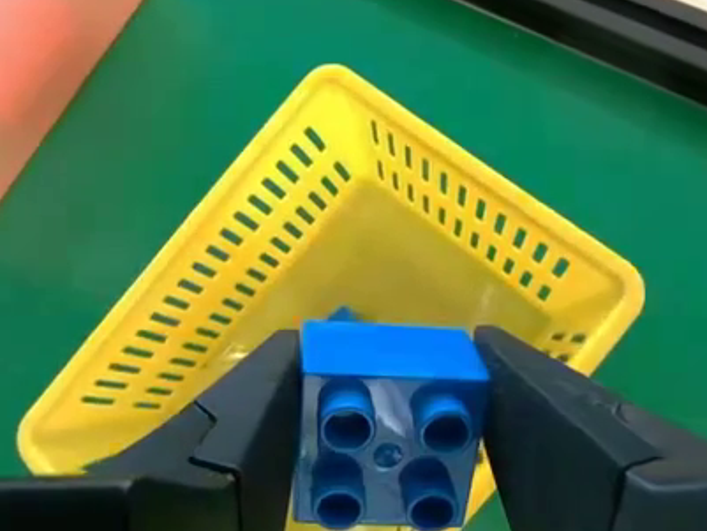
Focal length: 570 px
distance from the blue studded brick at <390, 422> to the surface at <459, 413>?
1.2 cm
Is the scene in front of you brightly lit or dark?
The scene is brightly lit.
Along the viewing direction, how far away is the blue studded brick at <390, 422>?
9.5 cm
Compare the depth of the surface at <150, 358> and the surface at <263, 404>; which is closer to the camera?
The surface at <263, 404>
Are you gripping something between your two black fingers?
Yes, a blue brick.
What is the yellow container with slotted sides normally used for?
Holding and storing small items.
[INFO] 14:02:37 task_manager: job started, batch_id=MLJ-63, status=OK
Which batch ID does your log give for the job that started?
The log gives the batch ID as MLJ-63.
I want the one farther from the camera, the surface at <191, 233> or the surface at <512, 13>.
The surface at <512, 13>
